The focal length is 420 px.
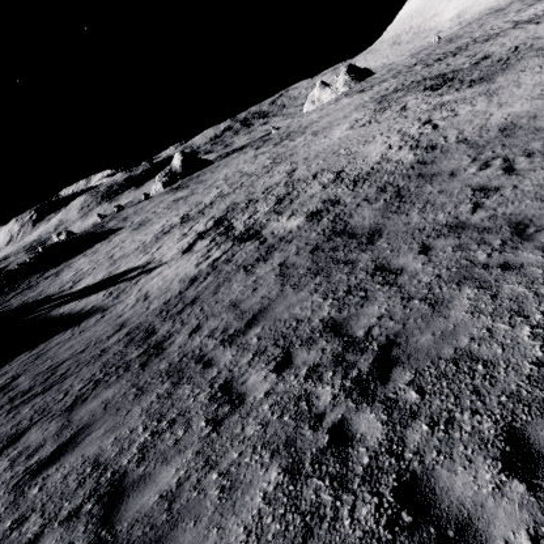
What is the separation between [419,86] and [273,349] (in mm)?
37489

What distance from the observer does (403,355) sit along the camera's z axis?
5.71m

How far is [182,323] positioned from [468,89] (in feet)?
75.3

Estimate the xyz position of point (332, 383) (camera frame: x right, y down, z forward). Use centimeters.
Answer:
(89, 160, 588)

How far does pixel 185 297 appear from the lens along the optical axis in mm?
13939

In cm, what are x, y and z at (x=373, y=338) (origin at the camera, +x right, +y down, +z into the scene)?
(164, 105, 649)

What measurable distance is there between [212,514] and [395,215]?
31.3 feet

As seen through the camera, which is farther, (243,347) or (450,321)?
(243,347)

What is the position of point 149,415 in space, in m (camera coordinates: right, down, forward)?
(-2.06, 2.48, 7.44)

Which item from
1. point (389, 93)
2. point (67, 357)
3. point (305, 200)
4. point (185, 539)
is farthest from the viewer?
point (389, 93)

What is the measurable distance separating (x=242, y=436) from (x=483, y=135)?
14.4 m

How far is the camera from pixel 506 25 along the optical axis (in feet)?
164

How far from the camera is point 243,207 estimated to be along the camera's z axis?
25965 millimetres

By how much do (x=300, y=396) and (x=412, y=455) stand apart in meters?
2.14

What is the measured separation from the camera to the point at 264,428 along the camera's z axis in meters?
5.64

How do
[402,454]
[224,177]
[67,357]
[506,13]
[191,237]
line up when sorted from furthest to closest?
[506,13], [224,177], [191,237], [67,357], [402,454]

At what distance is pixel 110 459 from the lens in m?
6.60

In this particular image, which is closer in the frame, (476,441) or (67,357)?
(476,441)

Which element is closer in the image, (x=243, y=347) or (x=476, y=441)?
(x=476, y=441)

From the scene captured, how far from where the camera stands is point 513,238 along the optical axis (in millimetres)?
7450

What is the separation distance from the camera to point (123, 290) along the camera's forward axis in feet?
64.9

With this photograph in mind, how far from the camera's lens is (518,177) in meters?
10.1

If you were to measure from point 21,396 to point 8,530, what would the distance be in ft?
20.1
